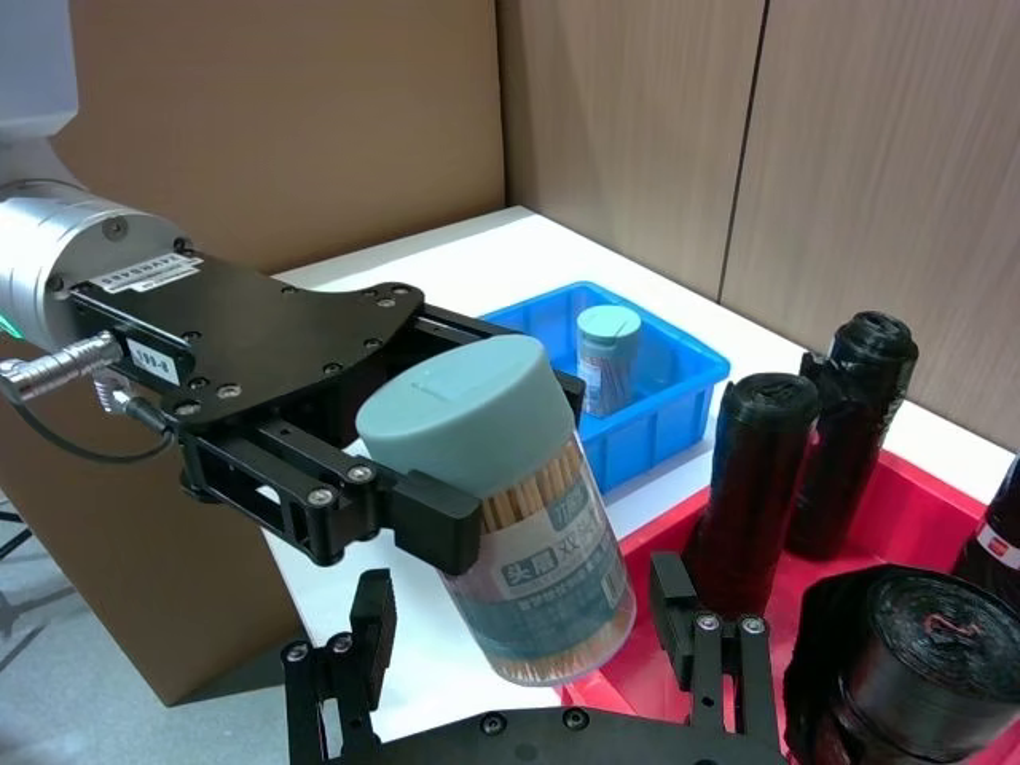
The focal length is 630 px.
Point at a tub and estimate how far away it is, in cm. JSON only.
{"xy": [526, 526], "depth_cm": 14.2}
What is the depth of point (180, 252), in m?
0.215
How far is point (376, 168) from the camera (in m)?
0.796
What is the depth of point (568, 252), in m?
0.783
